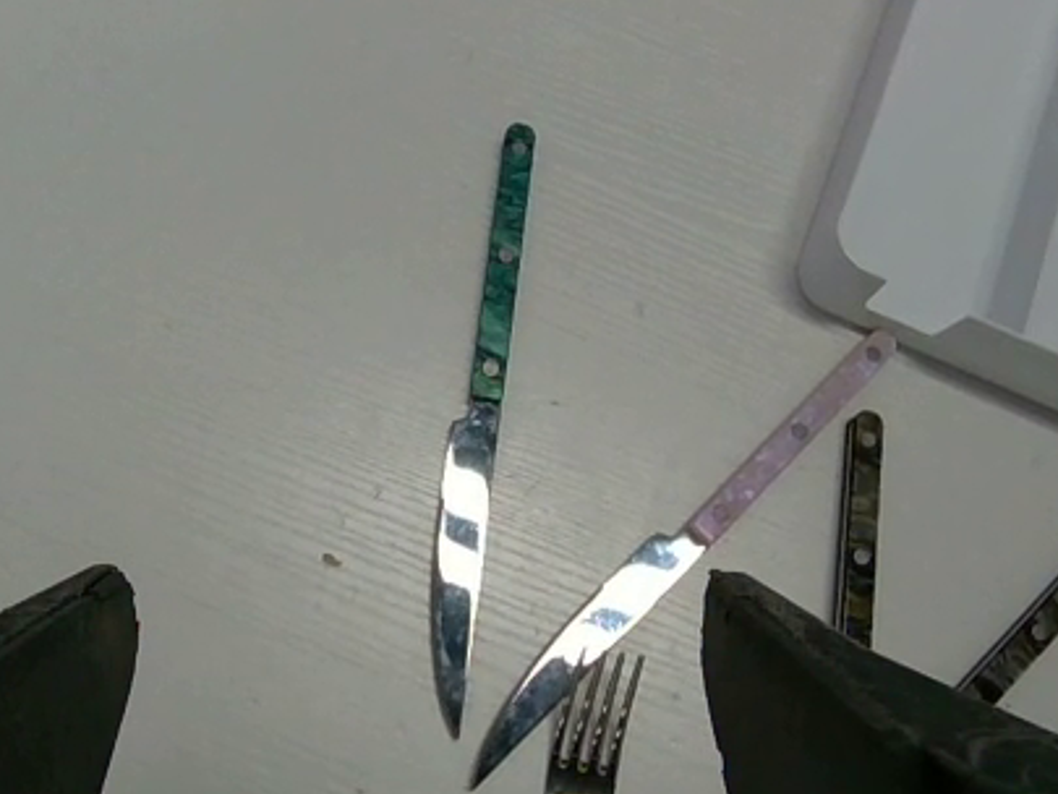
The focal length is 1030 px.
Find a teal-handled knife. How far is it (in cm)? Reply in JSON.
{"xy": [474, 440], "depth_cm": 37.6}
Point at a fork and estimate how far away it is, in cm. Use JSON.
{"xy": [583, 766], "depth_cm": 35.2}
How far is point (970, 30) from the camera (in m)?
0.440
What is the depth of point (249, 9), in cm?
41.2
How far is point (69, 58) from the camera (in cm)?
39.9
